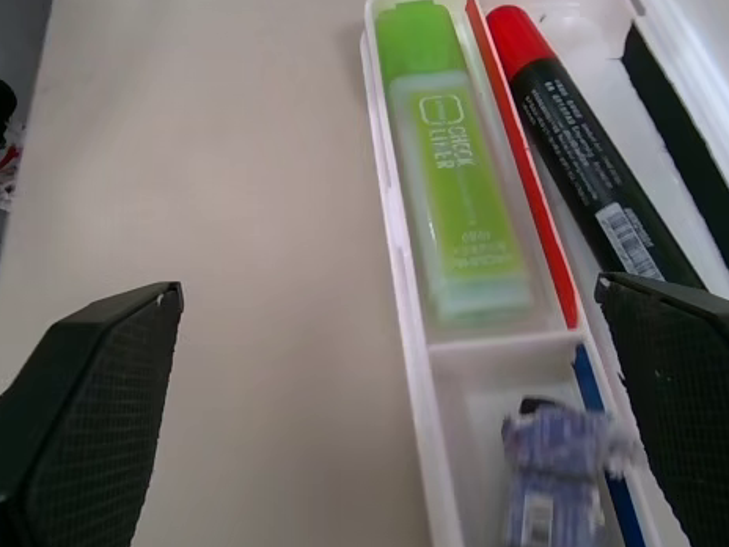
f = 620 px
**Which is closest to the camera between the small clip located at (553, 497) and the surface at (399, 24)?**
small clip located at (553, 497)

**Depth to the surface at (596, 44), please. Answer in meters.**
0.227

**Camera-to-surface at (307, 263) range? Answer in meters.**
0.186

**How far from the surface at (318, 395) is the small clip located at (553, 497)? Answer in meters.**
0.063

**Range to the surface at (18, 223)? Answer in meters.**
0.190

